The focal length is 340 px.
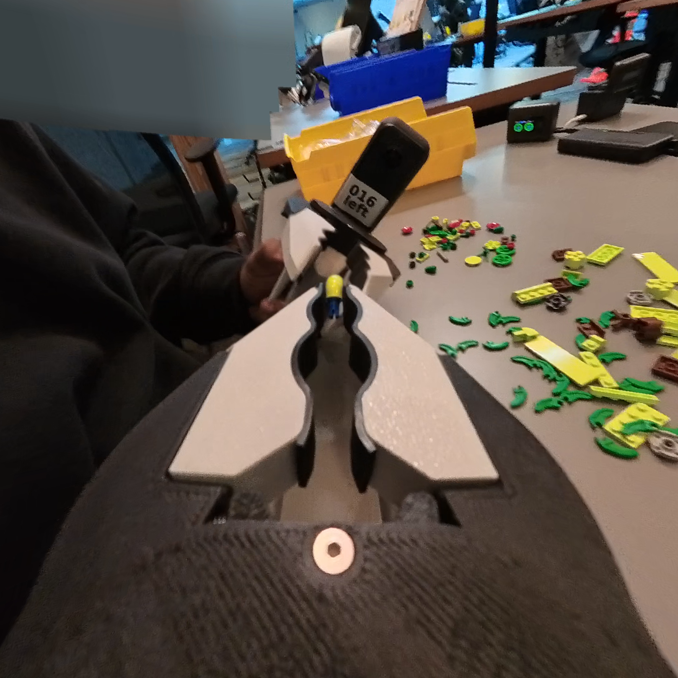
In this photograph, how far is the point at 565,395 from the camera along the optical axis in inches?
8.80

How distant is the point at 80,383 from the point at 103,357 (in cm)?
3.9

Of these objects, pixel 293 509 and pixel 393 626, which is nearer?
pixel 393 626

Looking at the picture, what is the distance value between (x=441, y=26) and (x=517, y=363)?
5.09 metres

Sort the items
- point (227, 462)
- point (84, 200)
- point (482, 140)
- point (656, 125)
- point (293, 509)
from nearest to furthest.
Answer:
1. point (227, 462)
2. point (293, 509)
3. point (84, 200)
4. point (656, 125)
5. point (482, 140)

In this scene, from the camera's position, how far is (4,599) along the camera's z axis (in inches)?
5.20

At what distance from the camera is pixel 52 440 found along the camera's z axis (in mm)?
167

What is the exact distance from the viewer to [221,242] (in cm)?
116.4

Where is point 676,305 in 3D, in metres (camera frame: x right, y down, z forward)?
(0.256, -0.026, 0.258)

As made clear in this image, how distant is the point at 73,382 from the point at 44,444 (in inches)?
1.73

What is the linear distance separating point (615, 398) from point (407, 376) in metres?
0.20

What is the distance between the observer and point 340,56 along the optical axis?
6.556ft

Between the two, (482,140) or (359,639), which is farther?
(482,140)

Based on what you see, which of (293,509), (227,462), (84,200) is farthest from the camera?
(84,200)

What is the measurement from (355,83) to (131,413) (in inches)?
34.30

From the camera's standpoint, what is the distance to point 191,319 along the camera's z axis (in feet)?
1.34

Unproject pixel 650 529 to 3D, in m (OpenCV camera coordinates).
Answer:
(0.147, 0.089, 0.168)

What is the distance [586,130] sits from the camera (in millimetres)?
527

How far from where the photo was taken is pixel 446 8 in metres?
3.64

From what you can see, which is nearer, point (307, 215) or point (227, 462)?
point (227, 462)

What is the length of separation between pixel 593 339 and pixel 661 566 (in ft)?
0.46

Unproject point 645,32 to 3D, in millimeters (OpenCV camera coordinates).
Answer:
(1566, -1572, 1647)

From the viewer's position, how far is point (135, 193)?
3.239 feet
